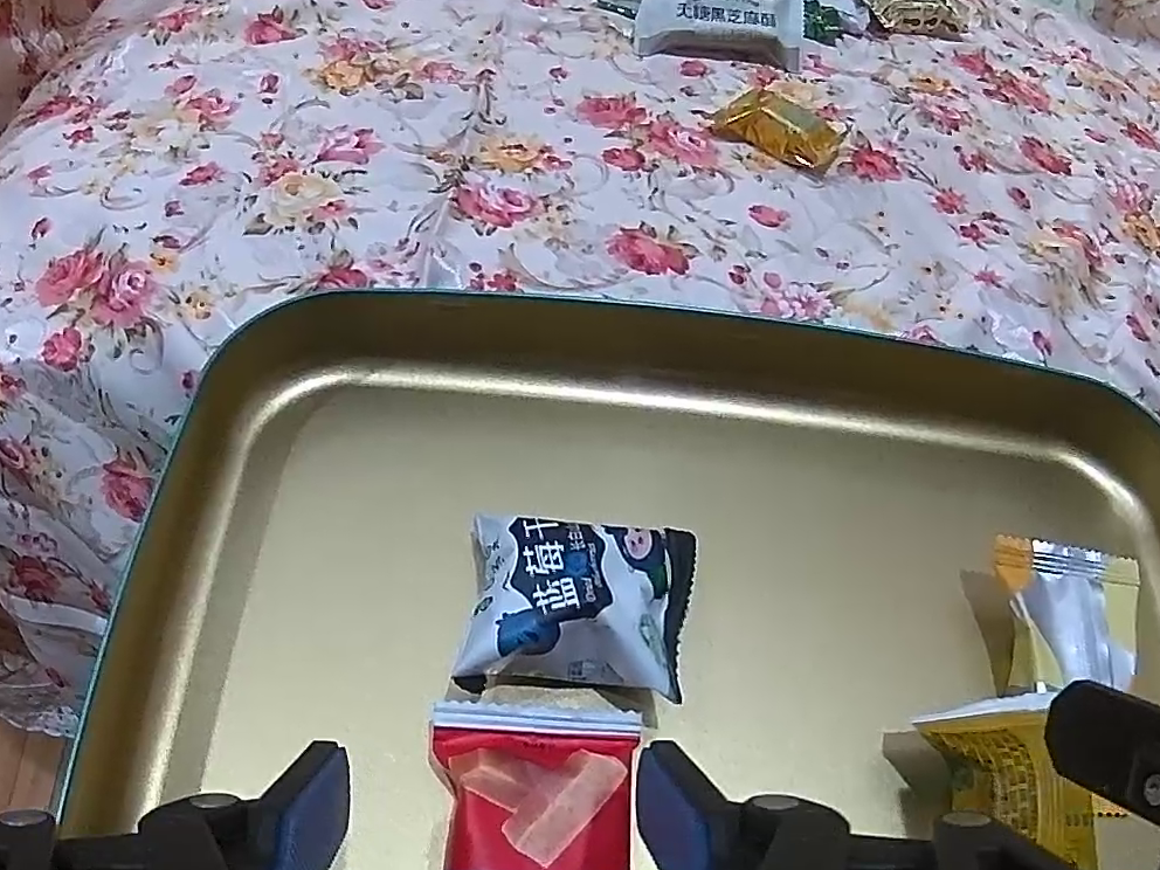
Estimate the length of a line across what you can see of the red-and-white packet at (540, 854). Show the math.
True size ≈ 4.1 cm
Opposite edges: (447, 852), (629, 857)
Size in pixels = √((629 − 447)² + (857 − 852)²) = 182 px
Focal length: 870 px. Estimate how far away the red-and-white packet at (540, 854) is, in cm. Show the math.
Distance = focal length × true size / size in pixels = 870 × 4.1 / 182 = 19.6 cm
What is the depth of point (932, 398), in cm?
25.5
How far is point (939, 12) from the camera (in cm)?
36.9
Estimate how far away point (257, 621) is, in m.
0.231
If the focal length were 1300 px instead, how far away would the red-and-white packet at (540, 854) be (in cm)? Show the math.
Distance = focal length × true size / size in pixels = 1300 × 4.1 / 182 = 29.3 cm
